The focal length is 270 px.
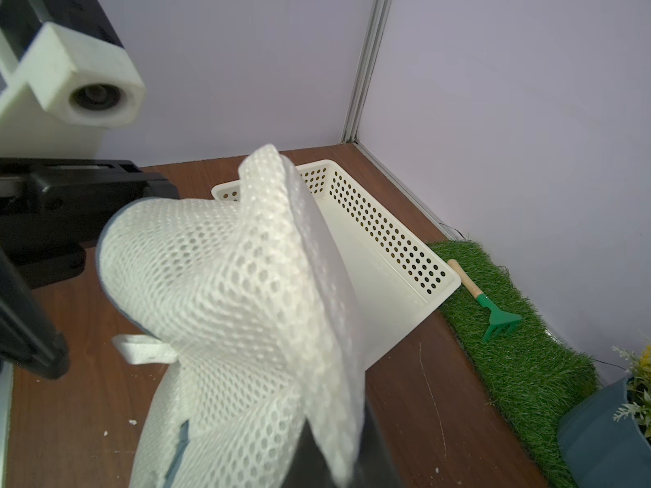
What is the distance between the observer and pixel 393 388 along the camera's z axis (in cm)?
38.3

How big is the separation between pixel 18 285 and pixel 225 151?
625 mm

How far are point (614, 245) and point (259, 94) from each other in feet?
2.354

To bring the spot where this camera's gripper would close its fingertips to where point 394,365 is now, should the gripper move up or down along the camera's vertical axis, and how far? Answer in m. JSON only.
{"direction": "down", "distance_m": 0.119}

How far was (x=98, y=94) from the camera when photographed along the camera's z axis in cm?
12.0

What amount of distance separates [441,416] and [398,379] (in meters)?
0.069

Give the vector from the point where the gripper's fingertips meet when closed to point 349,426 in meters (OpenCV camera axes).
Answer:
(0.004, -0.013, -0.033)

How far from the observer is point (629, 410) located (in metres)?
0.279

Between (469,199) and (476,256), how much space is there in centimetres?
11.5

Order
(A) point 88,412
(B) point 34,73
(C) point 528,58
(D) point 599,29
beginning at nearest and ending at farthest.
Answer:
1. (B) point 34,73
2. (A) point 88,412
3. (D) point 599,29
4. (C) point 528,58

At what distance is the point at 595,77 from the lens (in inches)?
15.10

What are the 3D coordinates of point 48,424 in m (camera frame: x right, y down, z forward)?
(-0.292, 0.177, 0.287)

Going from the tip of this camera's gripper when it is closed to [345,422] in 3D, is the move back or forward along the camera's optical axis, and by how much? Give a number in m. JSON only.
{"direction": "back", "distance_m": 0.034}

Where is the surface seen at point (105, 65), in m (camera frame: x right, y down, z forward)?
(-0.093, -0.070, 0.116)

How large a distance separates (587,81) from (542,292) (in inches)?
12.82

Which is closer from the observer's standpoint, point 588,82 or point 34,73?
point 34,73

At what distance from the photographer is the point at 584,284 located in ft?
1.462

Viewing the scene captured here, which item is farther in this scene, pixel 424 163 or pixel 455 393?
pixel 424 163

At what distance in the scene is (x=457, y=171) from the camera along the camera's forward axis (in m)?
0.597

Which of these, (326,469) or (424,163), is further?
(424,163)

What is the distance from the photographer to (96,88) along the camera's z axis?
0.119 metres

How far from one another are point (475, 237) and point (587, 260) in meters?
0.188

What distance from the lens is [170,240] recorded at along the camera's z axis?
4.54 inches

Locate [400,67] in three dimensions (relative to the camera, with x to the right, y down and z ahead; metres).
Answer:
(0.183, -0.398, 0.659)

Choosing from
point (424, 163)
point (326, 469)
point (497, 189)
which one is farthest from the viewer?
point (424, 163)

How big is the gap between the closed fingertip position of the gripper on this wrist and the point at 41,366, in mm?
130

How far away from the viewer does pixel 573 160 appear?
1.390ft
